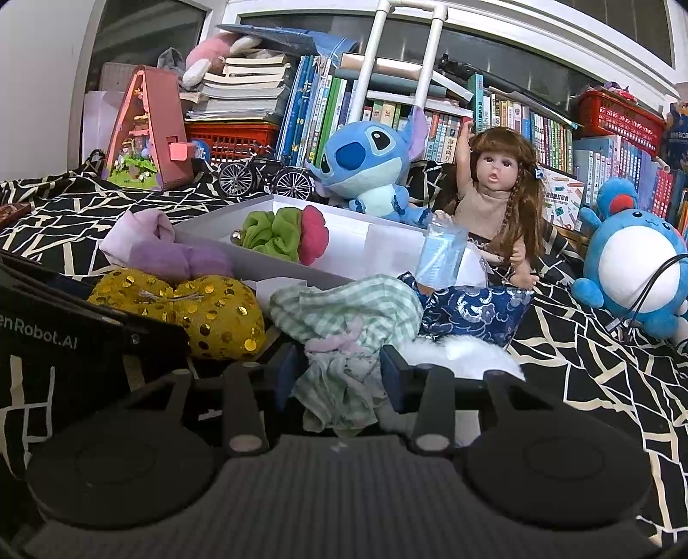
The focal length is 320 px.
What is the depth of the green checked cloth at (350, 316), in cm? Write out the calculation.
True span: about 7.2 cm
Edges: (277, 326), (421, 307)
Apparent span = sqrt((421 - 277)^2 + (326 - 307)^2) = 145 px
Distance from the camera = focal length * true span / apparent span = 320 * 7.2 / 145 = 15.9 cm
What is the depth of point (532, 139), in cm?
51.4
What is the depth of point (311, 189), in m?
0.564
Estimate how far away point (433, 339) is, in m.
0.181
